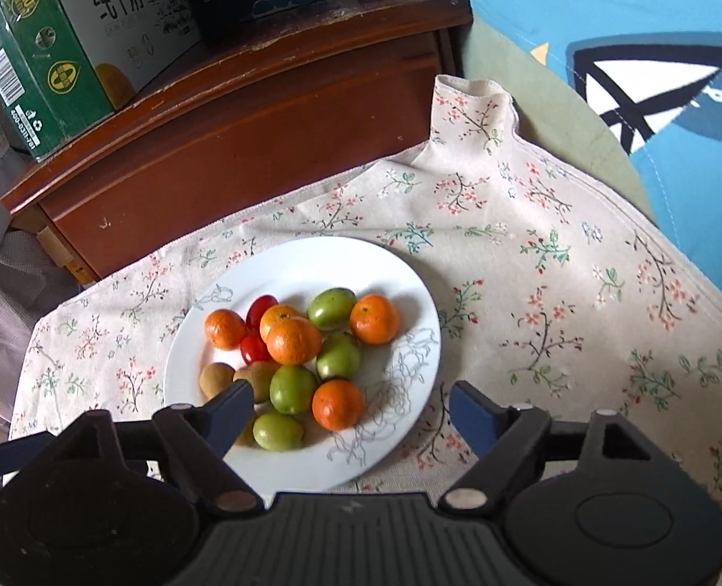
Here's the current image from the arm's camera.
Quick one: depth of the point at (487, 152)? 0.320m
What's the camera's distance to the plate at (272, 268)? 0.315m
Next, the distance between the plate at (272, 268) and the point at (75, 416). 0.241m
Between the point at (412, 385) and the point at (602, 115), what's the distance? 0.189m
Say the depth of the point at (75, 416). 0.280m
camera distance: the point at (461, 495) less than the point at (412, 385)? Answer yes or no. yes
Which one is closer up, the point at (602, 115) or the point at (233, 273)? the point at (602, 115)
Range to the point at (449, 277)? 0.280m
